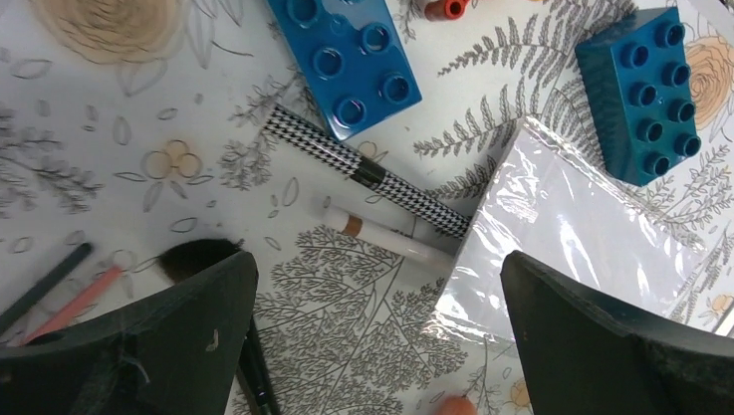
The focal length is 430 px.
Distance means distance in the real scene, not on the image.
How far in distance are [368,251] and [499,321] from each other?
7.1 centimetres

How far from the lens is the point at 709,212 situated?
22.1cm

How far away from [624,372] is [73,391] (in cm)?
8.8

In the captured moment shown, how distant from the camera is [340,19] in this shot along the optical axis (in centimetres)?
12.6

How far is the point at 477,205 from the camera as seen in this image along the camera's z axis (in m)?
0.183

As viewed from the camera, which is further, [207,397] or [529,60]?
[529,60]

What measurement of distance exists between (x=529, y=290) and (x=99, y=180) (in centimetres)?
13.9

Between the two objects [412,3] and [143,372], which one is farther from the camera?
[412,3]

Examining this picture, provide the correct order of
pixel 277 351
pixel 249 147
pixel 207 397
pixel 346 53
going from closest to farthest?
pixel 207 397, pixel 346 53, pixel 249 147, pixel 277 351

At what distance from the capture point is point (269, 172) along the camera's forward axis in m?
0.155

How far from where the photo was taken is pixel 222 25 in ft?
0.450

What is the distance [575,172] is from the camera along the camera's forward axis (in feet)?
0.610

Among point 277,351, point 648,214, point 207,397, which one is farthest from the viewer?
point 648,214

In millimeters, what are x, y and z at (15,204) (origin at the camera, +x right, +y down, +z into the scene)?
(-111, -1, 138)

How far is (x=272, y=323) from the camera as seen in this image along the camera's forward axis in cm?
17.5

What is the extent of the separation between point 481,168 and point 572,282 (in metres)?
0.076

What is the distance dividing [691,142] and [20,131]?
0.807 ft

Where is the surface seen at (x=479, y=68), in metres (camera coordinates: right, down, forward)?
(0.043, -0.053, 0.162)

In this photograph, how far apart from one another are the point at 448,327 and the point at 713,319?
18.5 cm

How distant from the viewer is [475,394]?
0.218 metres

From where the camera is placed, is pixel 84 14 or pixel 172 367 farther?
pixel 84 14

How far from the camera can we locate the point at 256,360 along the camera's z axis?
0.559 feet

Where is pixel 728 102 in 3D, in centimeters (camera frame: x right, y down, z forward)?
(17.4, -5.1, 20.0)
